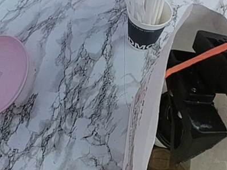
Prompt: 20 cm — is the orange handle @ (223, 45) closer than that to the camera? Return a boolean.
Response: True

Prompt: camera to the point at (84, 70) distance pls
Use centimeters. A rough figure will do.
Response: About 41 cm

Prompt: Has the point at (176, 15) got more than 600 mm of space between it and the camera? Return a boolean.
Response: False

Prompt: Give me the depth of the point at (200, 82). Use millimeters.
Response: About 108 mm

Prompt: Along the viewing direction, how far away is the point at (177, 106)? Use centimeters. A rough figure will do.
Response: About 11 cm

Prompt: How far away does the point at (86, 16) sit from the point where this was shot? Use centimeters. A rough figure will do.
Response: About 47 cm

